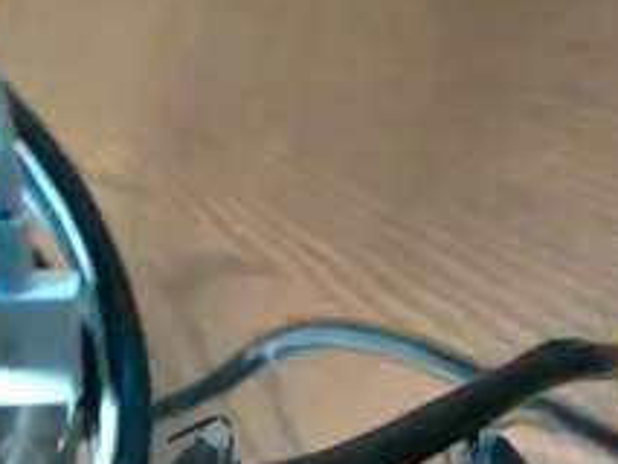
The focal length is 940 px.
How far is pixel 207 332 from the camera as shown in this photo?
0.480m

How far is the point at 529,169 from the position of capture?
33.4 centimetres

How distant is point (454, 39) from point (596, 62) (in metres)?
0.074

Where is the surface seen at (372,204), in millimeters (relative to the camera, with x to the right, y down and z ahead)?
(27, -12, 398)

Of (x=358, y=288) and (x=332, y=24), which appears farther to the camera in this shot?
(x=332, y=24)

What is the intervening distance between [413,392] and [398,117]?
0.116 metres

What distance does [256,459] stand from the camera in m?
0.427

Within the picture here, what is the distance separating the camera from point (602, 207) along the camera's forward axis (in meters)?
0.306

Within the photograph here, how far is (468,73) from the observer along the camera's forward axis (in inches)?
14.51

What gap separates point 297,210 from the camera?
1.449ft

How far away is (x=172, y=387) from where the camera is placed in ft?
1.628

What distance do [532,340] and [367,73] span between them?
0.513 ft

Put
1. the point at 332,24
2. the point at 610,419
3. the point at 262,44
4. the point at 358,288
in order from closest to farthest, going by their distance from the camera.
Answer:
the point at 610,419, the point at 358,288, the point at 332,24, the point at 262,44

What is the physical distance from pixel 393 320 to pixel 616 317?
102 millimetres

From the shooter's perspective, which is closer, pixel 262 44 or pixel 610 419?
pixel 610 419

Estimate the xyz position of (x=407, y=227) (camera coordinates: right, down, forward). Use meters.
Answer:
(0.040, -0.002, 0.378)

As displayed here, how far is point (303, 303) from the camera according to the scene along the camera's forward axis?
0.422 m
